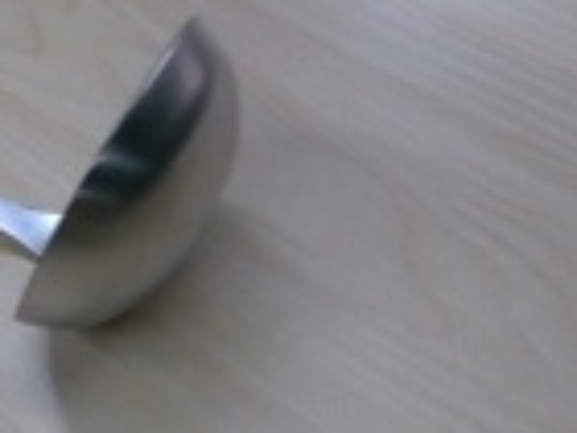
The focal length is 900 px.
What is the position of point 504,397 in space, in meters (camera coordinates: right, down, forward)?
(0.041, 0.034, 0.176)

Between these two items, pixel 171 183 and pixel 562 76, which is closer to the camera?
pixel 171 183

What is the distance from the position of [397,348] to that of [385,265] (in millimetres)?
21

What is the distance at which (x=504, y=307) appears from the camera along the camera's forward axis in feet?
0.621

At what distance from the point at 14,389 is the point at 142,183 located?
0.177 ft

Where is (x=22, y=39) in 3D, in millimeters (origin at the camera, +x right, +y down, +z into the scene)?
(-80, -53, 261)

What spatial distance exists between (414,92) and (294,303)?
72mm

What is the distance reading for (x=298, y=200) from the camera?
0.696ft

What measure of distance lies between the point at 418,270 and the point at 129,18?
0.124 metres

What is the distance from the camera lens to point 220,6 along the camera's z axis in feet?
0.870

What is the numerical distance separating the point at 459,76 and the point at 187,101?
9.3 cm

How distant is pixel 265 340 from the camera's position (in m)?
0.187

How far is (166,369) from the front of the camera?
183mm

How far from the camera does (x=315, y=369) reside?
18.2 cm

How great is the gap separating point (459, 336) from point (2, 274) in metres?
0.102

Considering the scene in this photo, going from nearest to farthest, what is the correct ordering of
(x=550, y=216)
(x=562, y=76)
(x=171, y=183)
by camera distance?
(x=171, y=183), (x=550, y=216), (x=562, y=76)

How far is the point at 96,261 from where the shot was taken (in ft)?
0.553

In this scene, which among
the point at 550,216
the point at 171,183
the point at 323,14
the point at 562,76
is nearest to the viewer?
the point at 171,183

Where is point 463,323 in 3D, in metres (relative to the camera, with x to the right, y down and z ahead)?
(0.035, 0.022, 0.187)

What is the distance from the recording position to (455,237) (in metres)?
0.202

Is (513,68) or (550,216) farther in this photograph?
(513,68)

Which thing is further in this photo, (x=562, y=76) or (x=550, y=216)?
(x=562, y=76)

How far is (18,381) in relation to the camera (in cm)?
18.3
